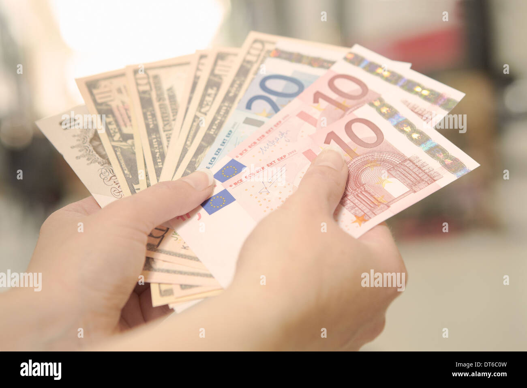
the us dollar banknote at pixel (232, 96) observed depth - 8.9 in
